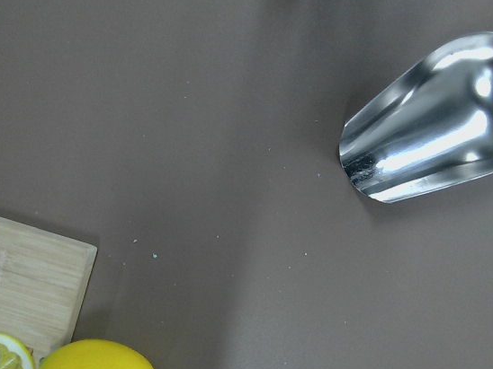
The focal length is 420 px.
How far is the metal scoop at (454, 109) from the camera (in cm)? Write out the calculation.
Physical size ~ 9.7 cm
Endpoints: (436, 49), (475, 179)
Size in the image = sqrt((475 - 436)**2 + (179 - 49)**2) = 136 px
Depth = focal length * physical size / size in the image = 420 * 9.7 / 136 = 30.0 cm
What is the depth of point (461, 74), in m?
0.30
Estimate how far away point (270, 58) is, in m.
0.33
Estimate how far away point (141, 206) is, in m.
0.33
